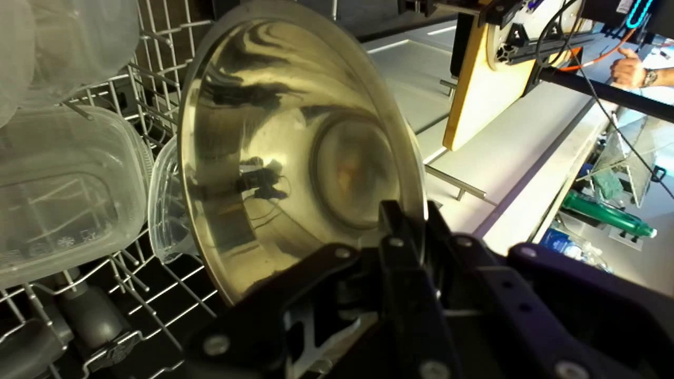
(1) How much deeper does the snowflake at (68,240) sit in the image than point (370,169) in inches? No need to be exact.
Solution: 6
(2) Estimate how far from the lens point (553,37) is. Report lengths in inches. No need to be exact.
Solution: 27
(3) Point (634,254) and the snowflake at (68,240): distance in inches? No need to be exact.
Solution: 74
